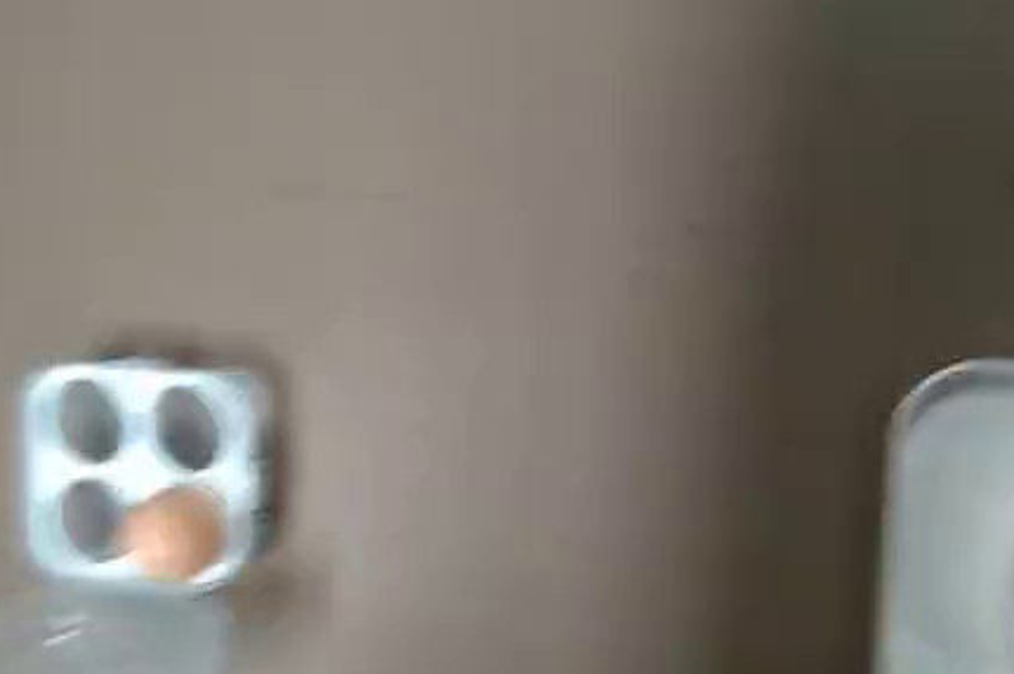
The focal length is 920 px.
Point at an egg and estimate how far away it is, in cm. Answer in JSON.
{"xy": [170, 531], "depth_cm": 39.9}
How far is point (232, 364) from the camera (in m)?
0.434
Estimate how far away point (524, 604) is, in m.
0.436
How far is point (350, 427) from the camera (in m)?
0.432
